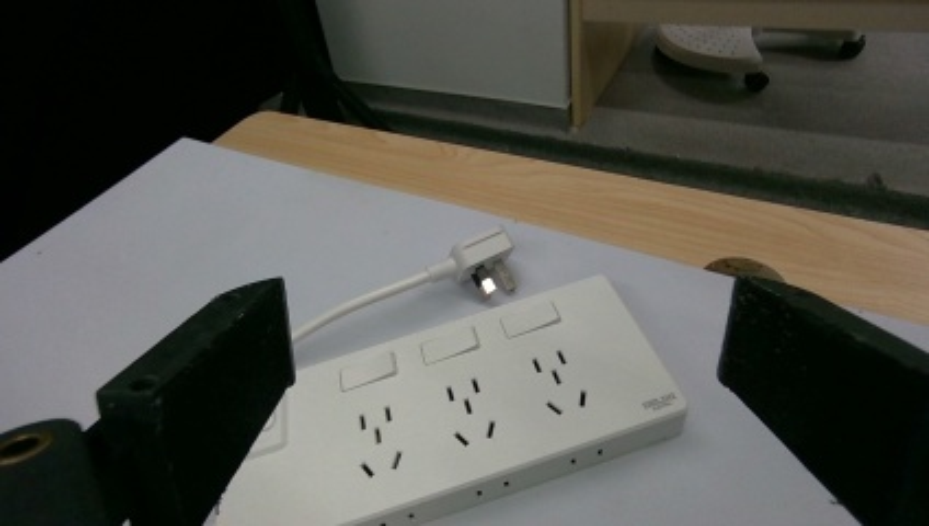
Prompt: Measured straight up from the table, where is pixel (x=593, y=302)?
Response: Approx. 0.025 m.

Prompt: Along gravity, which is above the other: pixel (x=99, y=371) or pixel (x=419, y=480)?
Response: Pixel (x=419, y=480).

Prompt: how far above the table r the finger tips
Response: Approx. 0.144 m.

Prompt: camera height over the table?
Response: Approx. 0.231 m.

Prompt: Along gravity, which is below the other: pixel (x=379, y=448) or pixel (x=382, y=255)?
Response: Pixel (x=382, y=255).

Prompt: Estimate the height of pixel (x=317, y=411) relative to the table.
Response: Approx. 0.025 m.

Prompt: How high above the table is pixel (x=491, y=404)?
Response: Approx. 0.025 m.

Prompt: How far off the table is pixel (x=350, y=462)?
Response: Approx. 0.025 m.

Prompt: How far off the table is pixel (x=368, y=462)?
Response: Approx. 0.025 m.

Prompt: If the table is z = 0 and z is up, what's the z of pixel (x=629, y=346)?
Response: Approx. 0.025 m.

